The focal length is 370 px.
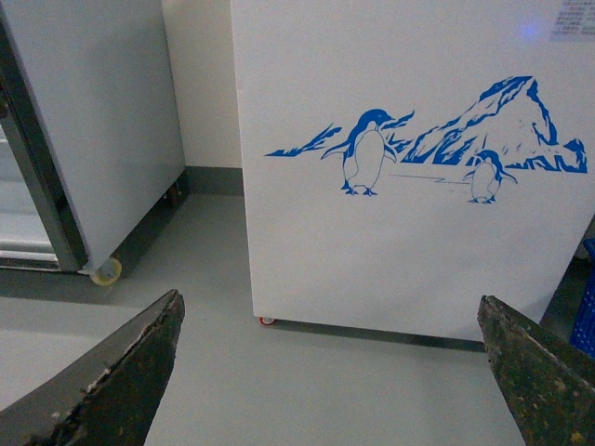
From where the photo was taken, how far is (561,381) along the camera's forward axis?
0.07 m

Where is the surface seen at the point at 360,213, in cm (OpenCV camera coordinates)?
(9.5, -2.3, 56.0)

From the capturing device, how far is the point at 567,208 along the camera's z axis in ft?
1.66

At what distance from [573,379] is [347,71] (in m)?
0.45

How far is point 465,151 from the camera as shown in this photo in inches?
19.20

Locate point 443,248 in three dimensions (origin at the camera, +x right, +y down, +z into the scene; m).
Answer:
(0.225, 0.031, 0.568)

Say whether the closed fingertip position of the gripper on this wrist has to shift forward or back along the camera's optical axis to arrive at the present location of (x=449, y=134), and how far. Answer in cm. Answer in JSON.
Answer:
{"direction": "forward", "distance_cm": 37.7}

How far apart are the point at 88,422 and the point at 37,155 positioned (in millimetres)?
699

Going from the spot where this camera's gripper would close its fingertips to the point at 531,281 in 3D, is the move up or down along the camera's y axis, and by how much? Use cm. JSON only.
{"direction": "down", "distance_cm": 6.1}

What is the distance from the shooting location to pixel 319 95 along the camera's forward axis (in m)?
0.48

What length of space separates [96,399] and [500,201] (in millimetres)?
557

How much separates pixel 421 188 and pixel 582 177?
0.20 m

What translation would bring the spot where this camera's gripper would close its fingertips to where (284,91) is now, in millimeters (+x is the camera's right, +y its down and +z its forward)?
(-25, -201, 384)

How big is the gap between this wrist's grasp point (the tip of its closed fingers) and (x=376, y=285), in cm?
54.9

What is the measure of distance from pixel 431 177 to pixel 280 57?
0.844 ft

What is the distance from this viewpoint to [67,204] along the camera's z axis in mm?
683

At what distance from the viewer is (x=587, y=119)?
1.461 ft

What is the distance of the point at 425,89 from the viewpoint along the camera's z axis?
45.7 centimetres

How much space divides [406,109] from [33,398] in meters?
0.48

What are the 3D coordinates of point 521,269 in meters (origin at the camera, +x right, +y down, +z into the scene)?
(0.346, 0.064, 0.570)

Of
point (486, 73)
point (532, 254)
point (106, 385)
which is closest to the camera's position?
point (106, 385)

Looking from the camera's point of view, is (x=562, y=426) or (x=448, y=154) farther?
(x=448, y=154)

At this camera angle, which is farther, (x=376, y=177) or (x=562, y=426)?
(x=376, y=177)

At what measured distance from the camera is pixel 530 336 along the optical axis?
0.263 ft

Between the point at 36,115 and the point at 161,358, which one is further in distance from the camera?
the point at 36,115

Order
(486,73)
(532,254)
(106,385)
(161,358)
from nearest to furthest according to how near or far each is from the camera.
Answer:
(106,385)
(161,358)
(486,73)
(532,254)

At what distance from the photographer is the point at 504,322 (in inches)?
3.47
